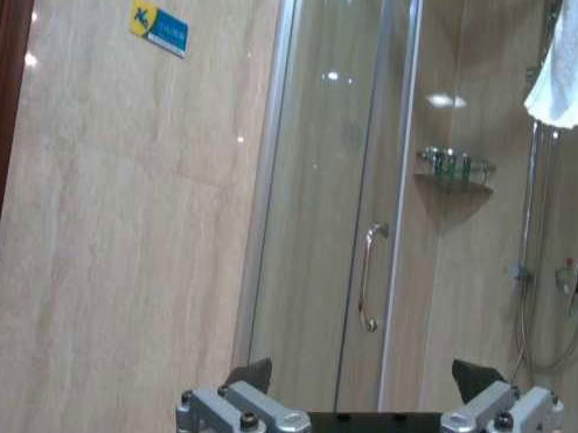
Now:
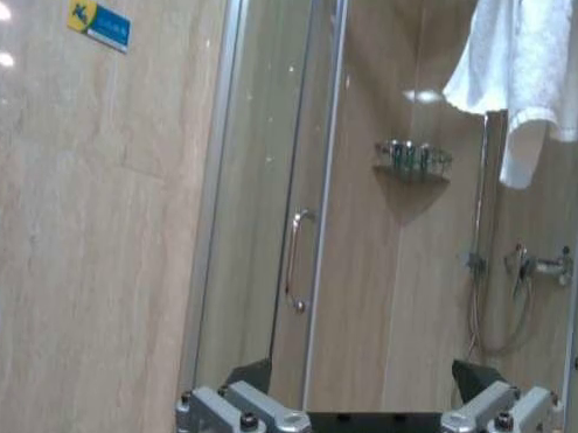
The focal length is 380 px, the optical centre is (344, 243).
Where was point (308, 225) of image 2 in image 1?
[381, 241]
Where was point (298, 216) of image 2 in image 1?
[371, 231]
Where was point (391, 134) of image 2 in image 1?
[431, 142]
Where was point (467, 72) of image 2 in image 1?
[550, 83]
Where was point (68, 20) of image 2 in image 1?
[130, 24]
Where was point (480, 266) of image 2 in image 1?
[528, 280]
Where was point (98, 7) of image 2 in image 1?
[158, 11]
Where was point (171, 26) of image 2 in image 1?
[226, 30]
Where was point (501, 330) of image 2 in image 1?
[551, 346]
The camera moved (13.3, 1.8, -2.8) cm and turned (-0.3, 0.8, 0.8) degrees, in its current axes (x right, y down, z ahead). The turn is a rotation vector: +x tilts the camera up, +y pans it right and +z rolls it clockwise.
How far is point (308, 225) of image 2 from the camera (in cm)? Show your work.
Same point in image 1: (381, 241)
Lens distortion: small
With the camera's turn undone = (381, 241) rotated by (0.3, -0.8, -0.8) degrees = (376, 239)
Parallax in x = 376 - 308 = 68 px
Pixels from centre = 376 - 344 = 32 px
Depth = (focal length * move right - pixels from centre * move ahead) / parallax = (380 * 13.3 - 32 * (-2.8)) / 68 = (5054 - (-89.6)) / 68 = 5143.6 / 68 = 75.6 cm
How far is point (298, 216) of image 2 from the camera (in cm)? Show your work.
Same point in image 1: (371, 231)
Lens distortion: small, but non-square pixels can throw off triangulation
Depth: about 74.3 cm
